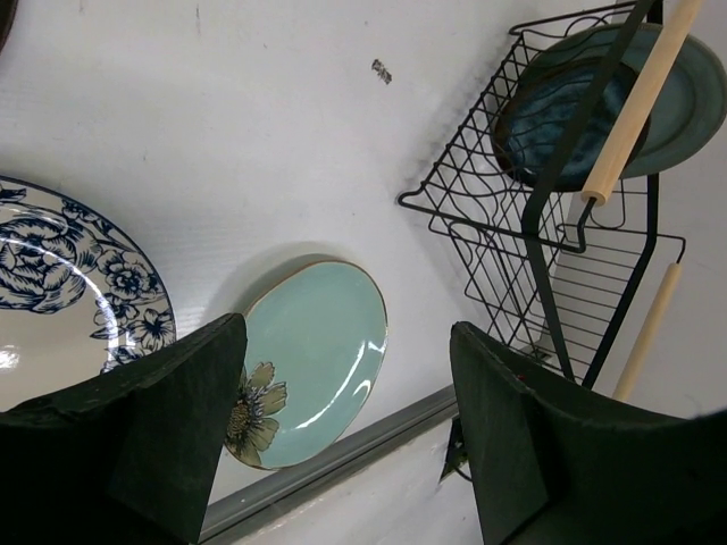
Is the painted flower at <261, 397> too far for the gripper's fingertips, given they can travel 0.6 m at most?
No.
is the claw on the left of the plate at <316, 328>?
No.
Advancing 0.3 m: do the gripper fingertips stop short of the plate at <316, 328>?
No.
